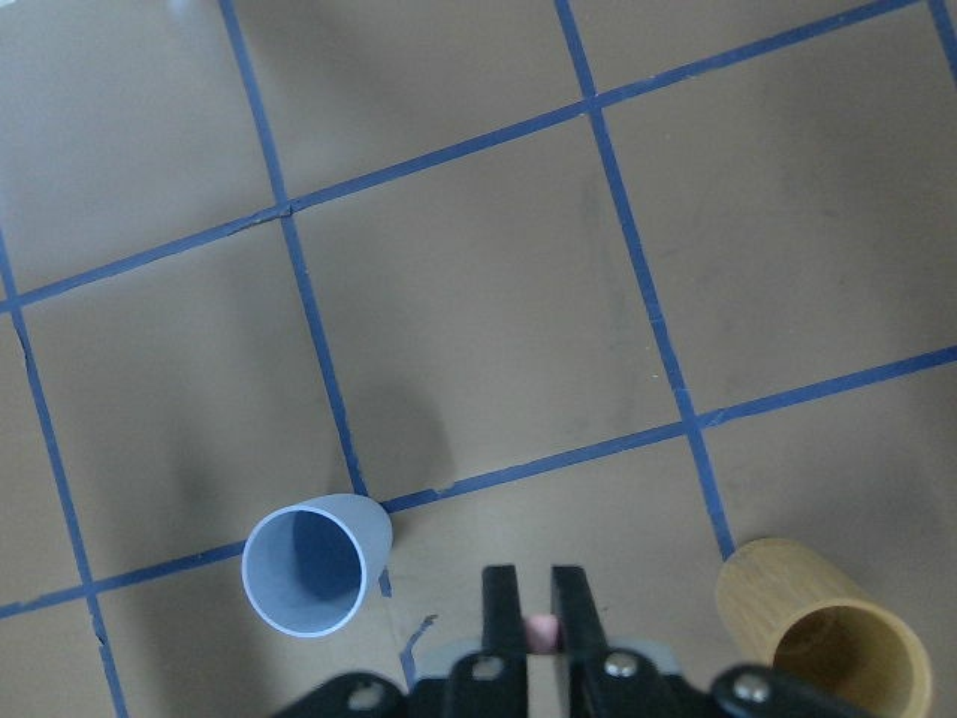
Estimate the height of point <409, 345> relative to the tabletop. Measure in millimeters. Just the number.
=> 0
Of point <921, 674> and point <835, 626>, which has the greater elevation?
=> point <921, 674>
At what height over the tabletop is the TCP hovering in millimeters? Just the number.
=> 344
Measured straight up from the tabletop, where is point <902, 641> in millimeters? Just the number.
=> 120
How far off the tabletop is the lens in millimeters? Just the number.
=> 504
